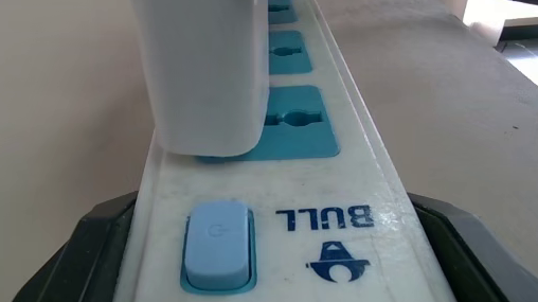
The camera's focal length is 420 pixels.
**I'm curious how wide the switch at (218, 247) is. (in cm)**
1 centimeter.

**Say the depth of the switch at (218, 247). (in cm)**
7 centimeters.

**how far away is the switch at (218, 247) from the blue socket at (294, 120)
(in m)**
0.05 meters.

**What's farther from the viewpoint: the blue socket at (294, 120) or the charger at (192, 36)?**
The blue socket.

